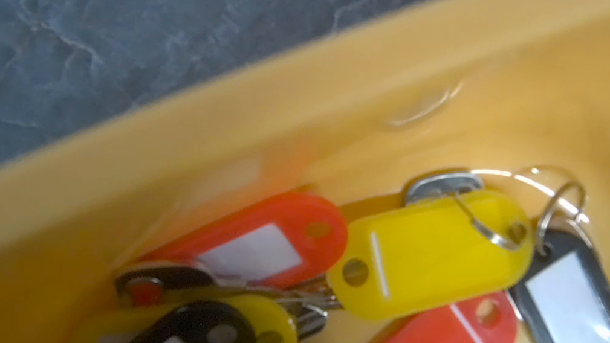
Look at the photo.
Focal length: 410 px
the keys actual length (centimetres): 4.9
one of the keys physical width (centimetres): 2.3
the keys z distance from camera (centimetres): 9.2
